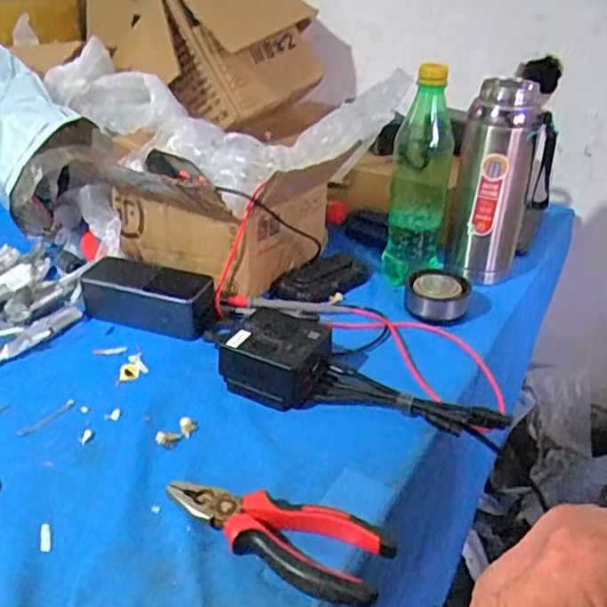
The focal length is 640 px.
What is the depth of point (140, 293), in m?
0.63
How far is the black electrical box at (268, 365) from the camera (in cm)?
56.4
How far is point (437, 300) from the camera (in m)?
0.66
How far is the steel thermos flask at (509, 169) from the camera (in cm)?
71.7
